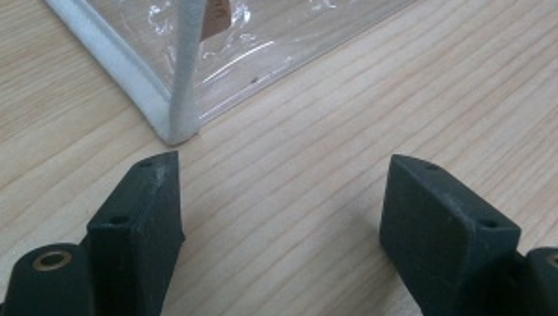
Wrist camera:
Prompt: Camera distance of pixel x=166, y=23 in m?
Response: 0.146

Prompt: Guess how far pixel x=15, y=234 is from the lens. (in m)
Response: 0.102

Prompt: is the camera less than 0.22 m away from pixel x=190, y=262
Response: Yes

Prompt: How far apart are pixel x=498, y=194 and pixel x=382, y=262 in real space, point to point in m?
Response: 0.041

